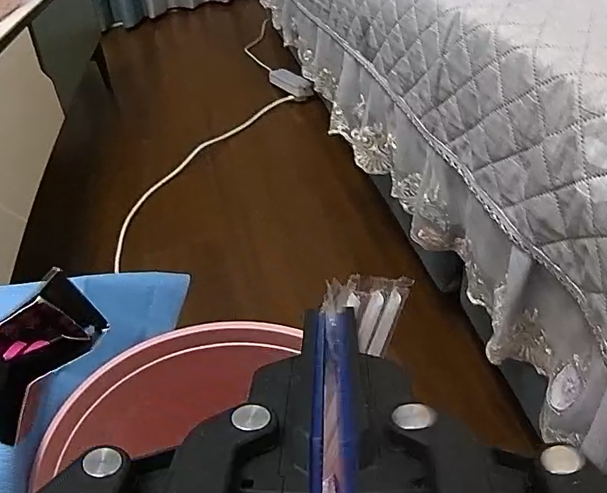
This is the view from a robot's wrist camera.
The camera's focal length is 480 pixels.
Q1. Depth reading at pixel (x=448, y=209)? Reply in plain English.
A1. The distance from the camera to pixel (x=448, y=209) is 0.473 m.

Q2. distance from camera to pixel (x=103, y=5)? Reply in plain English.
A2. Pixel (x=103, y=5) is at a depth of 1.719 m.

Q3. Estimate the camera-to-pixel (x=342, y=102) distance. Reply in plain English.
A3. The range from the camera to pixel (x=342, y=102) is 0.685 m.

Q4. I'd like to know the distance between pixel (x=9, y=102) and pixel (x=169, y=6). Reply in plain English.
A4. A straight line from pixel (x=9, y=102) to pixel (x=169, y=6) would be 1.525 m long.

